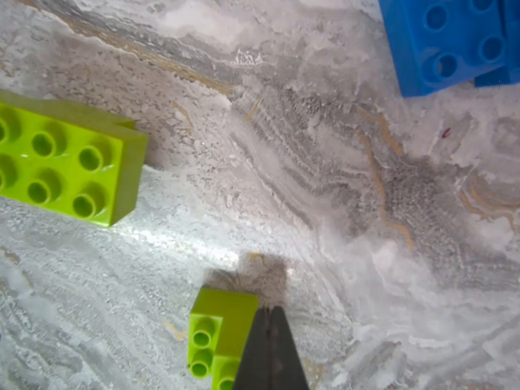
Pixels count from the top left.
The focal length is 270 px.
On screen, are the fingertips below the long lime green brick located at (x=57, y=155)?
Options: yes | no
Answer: yes
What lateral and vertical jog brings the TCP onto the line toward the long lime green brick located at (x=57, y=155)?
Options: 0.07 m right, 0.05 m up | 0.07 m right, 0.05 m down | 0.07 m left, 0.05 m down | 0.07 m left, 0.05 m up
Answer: 0.07 m left, 0.05 m up
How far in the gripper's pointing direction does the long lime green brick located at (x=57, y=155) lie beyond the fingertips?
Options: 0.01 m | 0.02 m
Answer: 0.02 m
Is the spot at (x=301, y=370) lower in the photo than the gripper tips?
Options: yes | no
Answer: yes
